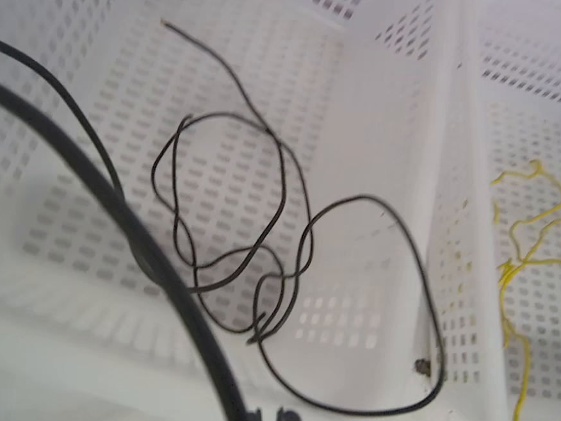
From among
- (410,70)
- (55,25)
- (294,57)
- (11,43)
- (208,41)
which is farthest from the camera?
(294,57)

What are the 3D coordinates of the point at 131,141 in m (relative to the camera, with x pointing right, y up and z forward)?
(-0.107, 0.046, 0.308)

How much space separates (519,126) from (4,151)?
1.453ft

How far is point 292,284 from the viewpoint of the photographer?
0.317m

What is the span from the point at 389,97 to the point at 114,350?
238 millimetres

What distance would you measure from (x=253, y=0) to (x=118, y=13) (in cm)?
11.6

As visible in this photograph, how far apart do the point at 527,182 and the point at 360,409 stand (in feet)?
1.011

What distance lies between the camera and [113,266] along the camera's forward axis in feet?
0.934

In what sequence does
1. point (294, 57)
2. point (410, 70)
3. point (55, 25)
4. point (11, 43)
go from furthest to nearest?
point (294, 57) > point (410, 70) > point (55, 25) > point (11, 43)

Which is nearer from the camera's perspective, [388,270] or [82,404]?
[388,270]

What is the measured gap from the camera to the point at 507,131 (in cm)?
42.9

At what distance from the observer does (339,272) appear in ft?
0.935

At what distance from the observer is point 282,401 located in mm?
208

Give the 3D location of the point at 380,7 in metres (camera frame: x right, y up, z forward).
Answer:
(0.085, 0.163, 0.366)

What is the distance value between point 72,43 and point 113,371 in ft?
0.685

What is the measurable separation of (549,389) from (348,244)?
224 millimetres

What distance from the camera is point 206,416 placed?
0.190 metres

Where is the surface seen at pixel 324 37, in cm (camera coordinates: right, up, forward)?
(3.9, 14.7, 38.7)

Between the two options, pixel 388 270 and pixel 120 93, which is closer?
pixel 388 270

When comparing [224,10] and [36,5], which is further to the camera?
[224,10]

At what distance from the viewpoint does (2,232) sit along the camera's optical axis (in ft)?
0.871

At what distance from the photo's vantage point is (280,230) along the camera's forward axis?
1.070 ft

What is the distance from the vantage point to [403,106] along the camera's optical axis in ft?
0.964
